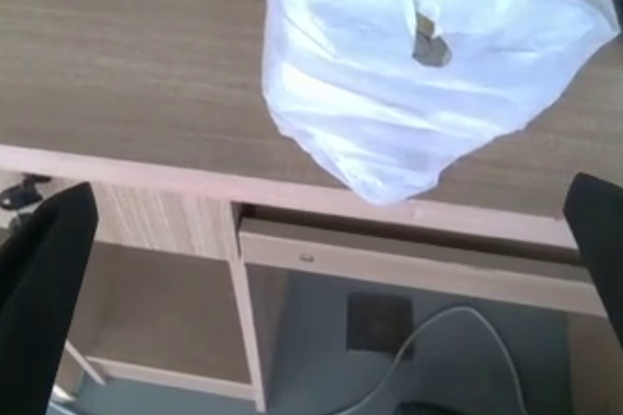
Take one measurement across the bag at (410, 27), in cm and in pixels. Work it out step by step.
Physical span: about 20.0 cm
Opposite edges: (263, 47), (610, 1)
Span in the image = sqrt((610 - 263)^2 + (47 - 1)^2) = 350 px
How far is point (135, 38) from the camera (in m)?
0.434
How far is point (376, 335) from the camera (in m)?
1.021
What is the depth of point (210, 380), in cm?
88.8
